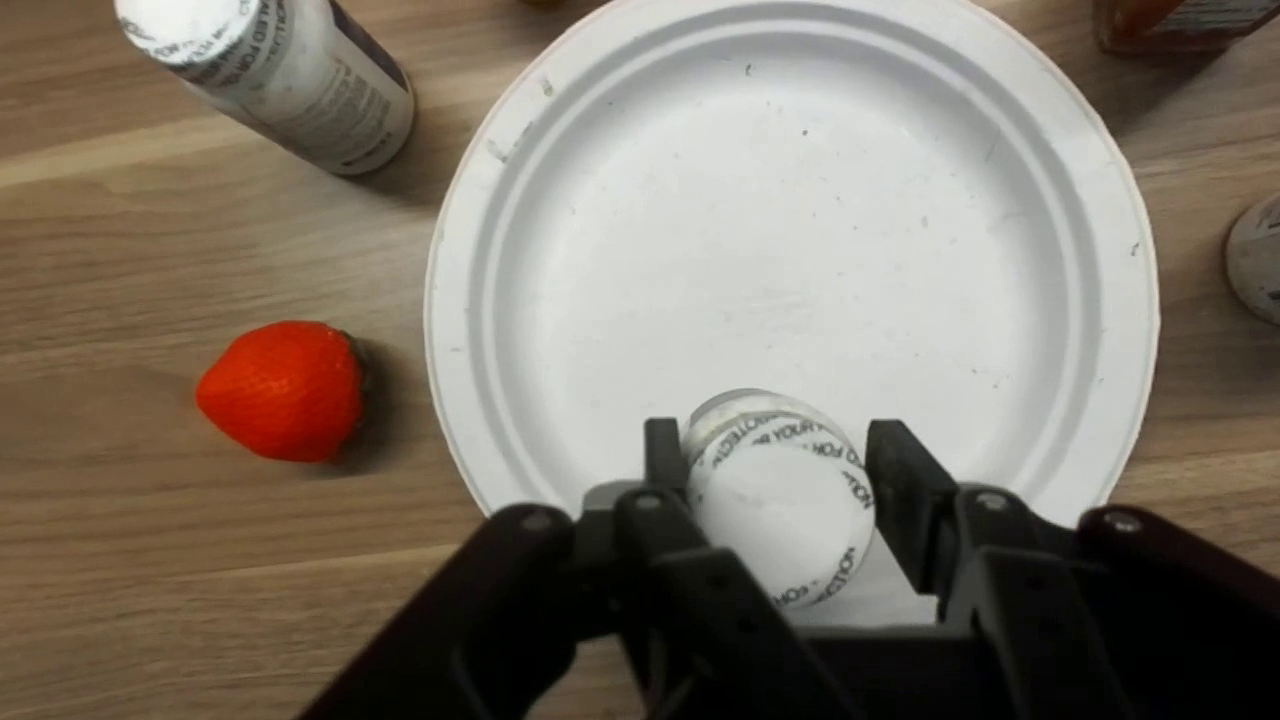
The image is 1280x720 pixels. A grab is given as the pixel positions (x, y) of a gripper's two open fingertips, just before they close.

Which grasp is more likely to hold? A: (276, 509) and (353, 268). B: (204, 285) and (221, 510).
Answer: A

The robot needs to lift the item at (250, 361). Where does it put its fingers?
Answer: [[316, 491], [322, 292]]

